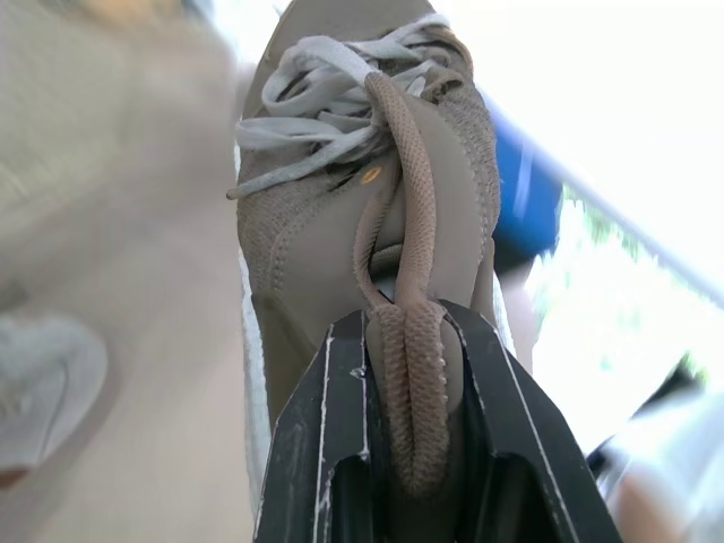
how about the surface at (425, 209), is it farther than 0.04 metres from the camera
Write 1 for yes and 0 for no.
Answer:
1
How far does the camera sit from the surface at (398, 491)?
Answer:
0.061 metres
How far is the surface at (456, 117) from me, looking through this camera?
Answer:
0.120 metres
